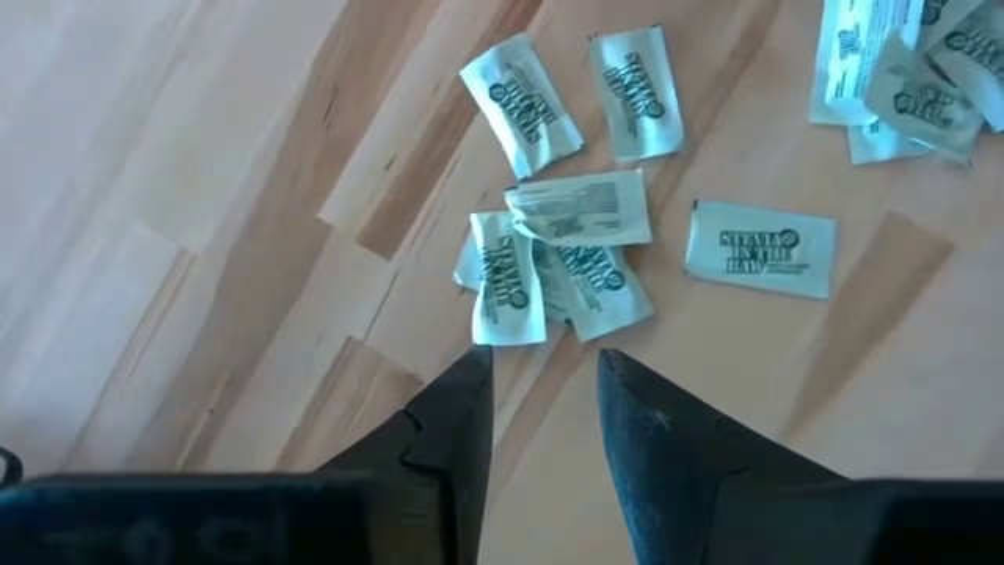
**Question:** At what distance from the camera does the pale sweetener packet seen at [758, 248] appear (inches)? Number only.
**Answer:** 8.9

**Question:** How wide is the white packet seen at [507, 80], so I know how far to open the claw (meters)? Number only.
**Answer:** 0.035

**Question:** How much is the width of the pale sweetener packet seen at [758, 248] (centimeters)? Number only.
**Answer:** 3.6

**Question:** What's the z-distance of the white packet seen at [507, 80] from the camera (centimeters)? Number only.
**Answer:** 24.0

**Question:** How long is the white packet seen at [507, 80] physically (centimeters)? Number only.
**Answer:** 6.3

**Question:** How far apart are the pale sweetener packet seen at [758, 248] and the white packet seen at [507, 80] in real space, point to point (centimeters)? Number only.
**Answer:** 13.8

